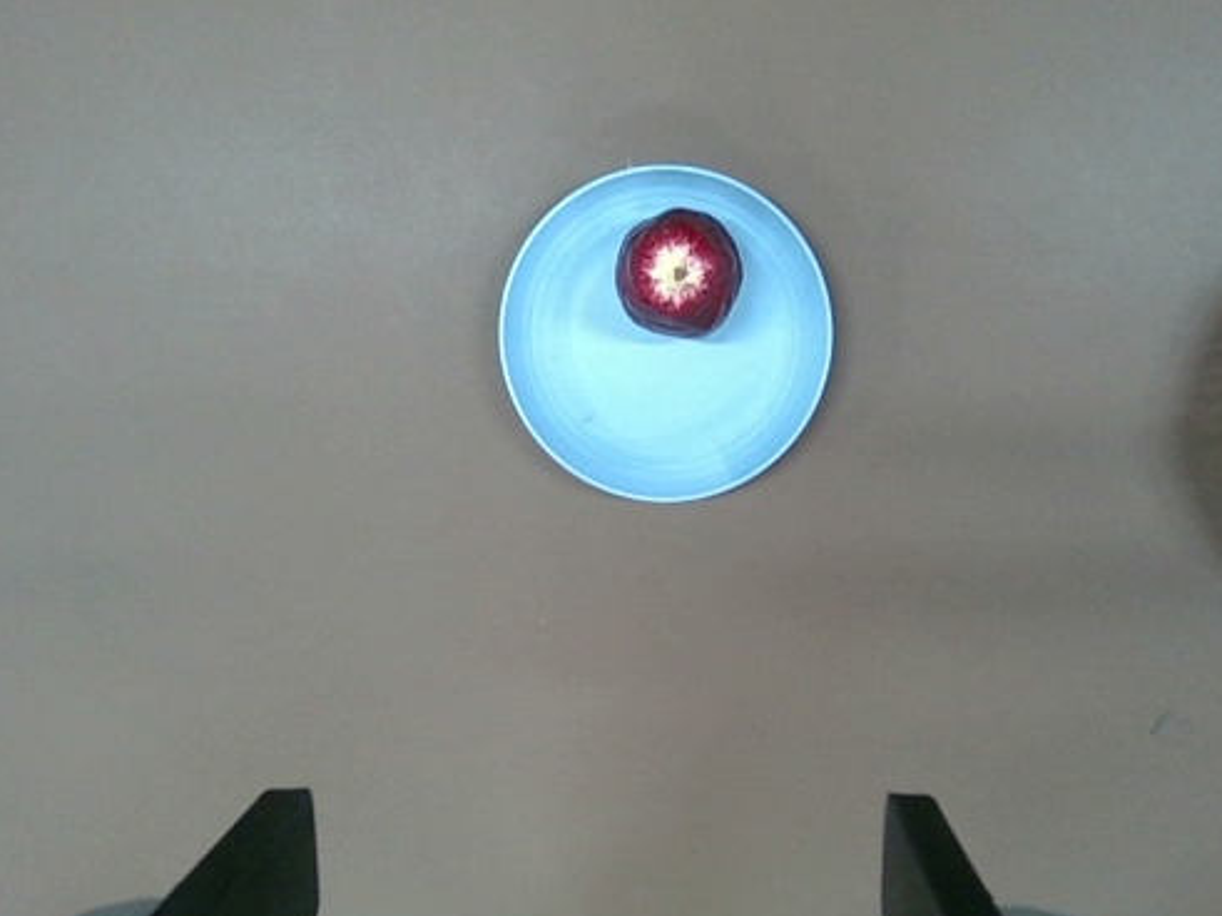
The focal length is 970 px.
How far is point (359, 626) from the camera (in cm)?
64.6
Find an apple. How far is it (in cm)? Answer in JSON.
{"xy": [678, 272], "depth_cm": 50.9}
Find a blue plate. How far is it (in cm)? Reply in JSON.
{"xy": [653, 414], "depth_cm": 60.5}
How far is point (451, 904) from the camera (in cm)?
68.4
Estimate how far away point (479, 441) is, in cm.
61.8
